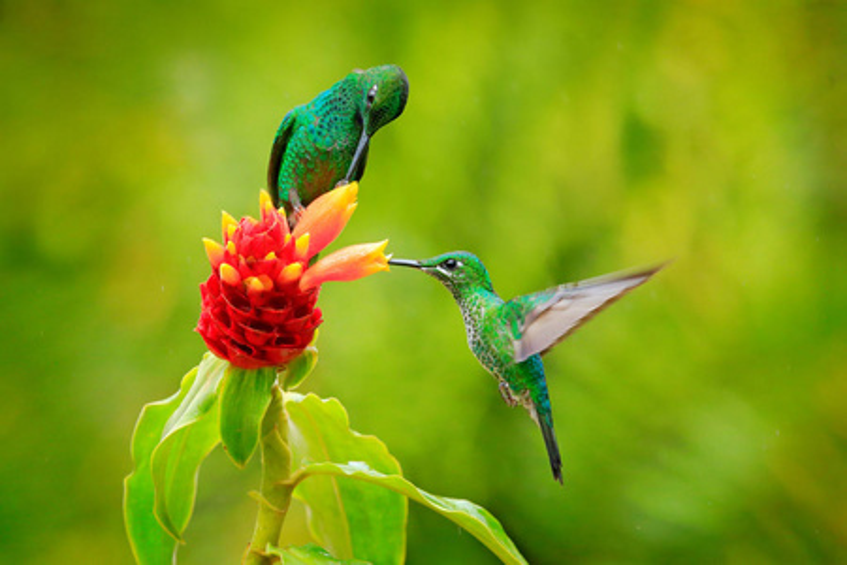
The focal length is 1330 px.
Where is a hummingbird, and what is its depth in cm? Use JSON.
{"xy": [522, 326], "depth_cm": 57.3}
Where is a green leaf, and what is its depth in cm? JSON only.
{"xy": [187, 449], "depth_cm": 58.7}
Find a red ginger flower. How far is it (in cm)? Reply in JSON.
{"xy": [277, 279], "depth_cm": 51.7}
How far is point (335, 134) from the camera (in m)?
0.578
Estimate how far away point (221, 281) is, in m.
0.522
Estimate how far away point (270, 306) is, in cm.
51.9
